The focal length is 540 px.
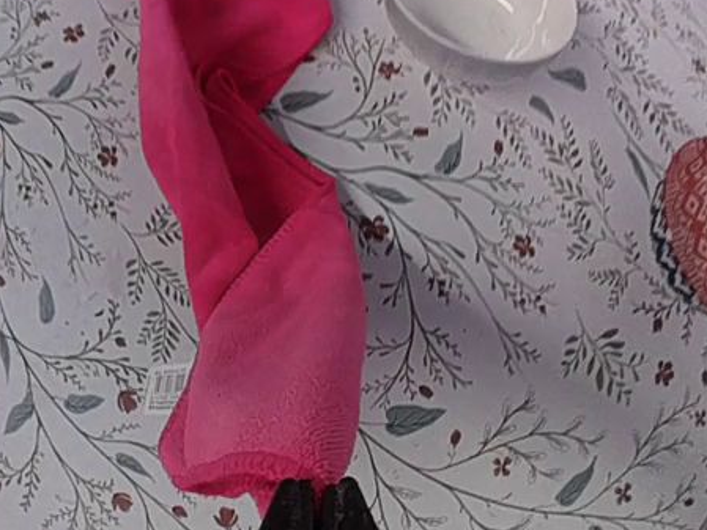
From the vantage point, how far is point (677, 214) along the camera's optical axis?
0.314 m

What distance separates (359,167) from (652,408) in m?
0.236

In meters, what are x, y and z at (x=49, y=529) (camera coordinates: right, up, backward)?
(-0.164, -0.151, -0.240)

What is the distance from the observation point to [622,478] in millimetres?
282

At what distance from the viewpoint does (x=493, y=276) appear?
0.301m

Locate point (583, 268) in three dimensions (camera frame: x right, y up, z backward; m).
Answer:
(0.141, -0.004, -0.309)

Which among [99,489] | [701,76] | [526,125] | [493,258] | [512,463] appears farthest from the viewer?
[701,76]

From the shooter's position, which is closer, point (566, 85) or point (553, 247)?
point (553, 247)

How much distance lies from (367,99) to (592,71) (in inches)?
6.77

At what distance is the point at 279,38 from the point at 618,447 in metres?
0.327

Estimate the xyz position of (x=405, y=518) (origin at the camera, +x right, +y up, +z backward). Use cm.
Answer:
(2.9, -13.6, -26.6)

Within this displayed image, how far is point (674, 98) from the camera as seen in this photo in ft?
1.151

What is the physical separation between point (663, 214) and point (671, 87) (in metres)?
0.159

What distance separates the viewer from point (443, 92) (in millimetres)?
325

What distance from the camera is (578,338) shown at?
0.980 feet

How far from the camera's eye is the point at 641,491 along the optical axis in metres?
0.282

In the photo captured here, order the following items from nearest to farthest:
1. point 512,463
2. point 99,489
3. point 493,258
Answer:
point 99,489, point 512,463, point 493,258

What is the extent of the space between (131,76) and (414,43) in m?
0.177

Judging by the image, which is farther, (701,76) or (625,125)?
(701,76)

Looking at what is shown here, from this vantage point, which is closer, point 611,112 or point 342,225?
point 342,225

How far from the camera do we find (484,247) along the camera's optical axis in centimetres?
30.4

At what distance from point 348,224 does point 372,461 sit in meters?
0.130

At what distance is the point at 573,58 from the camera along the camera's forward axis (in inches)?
13.58
